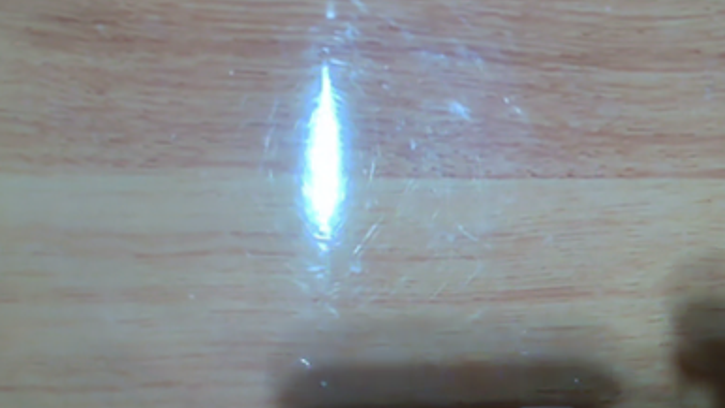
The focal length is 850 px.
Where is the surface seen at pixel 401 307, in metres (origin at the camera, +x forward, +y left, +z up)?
(0.244, -0.011, -0.030)

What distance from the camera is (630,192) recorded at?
249 millimetres

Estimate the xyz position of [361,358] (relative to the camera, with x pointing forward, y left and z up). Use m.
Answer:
(0.243, 0.000, -0.044)

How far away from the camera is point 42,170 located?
244 mm

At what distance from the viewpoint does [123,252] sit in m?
0.243

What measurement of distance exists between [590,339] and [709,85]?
80 millimetres

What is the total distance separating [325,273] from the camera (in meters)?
0.244

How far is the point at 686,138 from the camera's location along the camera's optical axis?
25.0 cm

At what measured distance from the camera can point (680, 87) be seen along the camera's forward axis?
251 mm

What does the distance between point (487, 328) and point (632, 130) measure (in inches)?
2.76

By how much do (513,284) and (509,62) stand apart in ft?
0.210

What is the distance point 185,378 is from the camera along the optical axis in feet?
0.790

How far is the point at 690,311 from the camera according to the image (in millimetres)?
247

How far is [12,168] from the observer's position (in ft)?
0.798

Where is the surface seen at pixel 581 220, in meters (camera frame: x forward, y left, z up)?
(0.248, -0.063, -0.005)

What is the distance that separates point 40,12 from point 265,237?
9.3 centimetres

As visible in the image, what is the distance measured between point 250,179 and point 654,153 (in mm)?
116

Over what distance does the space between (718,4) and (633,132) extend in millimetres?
44
